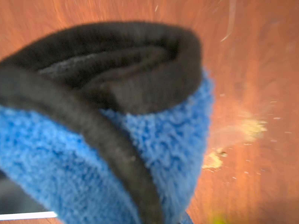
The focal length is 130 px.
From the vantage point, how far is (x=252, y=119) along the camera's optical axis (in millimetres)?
158

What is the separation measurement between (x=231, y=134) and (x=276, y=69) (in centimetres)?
8.3

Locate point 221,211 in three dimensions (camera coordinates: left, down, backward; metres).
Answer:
(-0.106, 0.137, -0.191)

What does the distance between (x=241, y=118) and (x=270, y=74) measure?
0.179ft

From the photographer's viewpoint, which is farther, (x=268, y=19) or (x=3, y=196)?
(x=3, y=196)

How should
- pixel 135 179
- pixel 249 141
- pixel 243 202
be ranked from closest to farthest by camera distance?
pixel 135 179 → pixel 249 141 → pixel 243 202

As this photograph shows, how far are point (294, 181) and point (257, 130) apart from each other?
9.0 centimetres

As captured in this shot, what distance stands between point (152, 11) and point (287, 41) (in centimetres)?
14.9

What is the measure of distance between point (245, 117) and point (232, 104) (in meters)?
0.023

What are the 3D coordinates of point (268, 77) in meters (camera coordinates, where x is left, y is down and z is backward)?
(-0.137, -0.037, -0.148)

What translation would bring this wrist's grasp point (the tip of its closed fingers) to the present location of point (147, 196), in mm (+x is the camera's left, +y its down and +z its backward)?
(-1, -15, 40)

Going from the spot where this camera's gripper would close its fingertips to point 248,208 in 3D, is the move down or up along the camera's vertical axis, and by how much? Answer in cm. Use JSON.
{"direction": "down", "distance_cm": 8.0}

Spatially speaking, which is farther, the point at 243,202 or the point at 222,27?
the point at 243,202

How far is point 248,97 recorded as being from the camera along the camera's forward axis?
0.504 ft

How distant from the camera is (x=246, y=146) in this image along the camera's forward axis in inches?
6.59

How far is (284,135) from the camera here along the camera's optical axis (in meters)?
0.162

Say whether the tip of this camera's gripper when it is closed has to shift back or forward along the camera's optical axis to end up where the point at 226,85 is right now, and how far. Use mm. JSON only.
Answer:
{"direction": "forward", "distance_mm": 55}

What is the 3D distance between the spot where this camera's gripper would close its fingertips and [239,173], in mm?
152

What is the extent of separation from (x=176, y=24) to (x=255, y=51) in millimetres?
92

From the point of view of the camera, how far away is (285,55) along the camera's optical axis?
0.143 metres

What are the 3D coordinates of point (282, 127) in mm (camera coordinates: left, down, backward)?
(-164, 17, -160)

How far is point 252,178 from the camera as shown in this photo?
177 millimetres

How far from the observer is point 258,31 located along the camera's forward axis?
138 millimetres

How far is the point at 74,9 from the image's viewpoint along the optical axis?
0.455 ft

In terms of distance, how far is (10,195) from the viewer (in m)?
0.198

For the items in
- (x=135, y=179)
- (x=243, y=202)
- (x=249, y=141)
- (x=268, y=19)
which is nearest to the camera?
(x=135, y=179)

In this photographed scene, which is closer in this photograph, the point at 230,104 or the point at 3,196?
the point at 230,104
